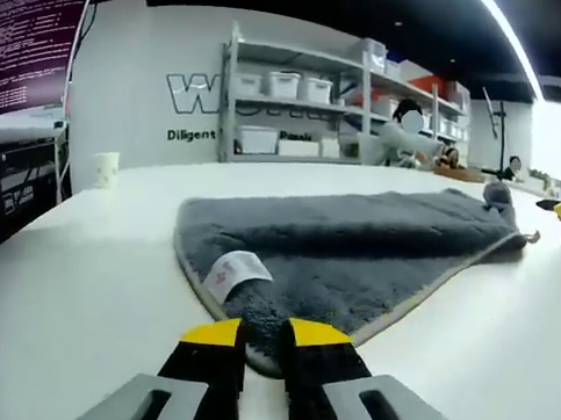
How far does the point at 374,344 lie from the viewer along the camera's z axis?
11.5cm

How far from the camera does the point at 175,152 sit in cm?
245.3

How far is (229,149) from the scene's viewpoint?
2098 mm

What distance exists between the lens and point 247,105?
102.70 inches

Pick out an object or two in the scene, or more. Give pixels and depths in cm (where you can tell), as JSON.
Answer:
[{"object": "monitor", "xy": [2, 43]}, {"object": "grey towel", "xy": [350, 253], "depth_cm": 21.9}, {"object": "paper cup", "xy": [107, 168], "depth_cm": 47.3}]

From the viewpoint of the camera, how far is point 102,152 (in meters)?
1.992

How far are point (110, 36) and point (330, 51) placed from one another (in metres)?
2.760

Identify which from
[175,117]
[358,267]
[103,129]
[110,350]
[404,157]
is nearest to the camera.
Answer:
[110,350]

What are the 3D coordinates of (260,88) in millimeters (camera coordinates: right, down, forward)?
(-182, -1215, 2253)

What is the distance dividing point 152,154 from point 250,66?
1483mm

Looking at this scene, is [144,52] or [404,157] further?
[144,52]

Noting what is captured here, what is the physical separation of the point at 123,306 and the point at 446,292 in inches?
9.35

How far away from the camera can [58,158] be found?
1.663 meters

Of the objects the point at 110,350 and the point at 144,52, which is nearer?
the point at 110,350

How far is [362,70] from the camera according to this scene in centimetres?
239.1

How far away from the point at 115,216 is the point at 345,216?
1.046 ft

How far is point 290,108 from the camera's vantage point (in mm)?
2802

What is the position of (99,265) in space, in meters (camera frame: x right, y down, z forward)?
(-0.157, 0.048, 0.169)
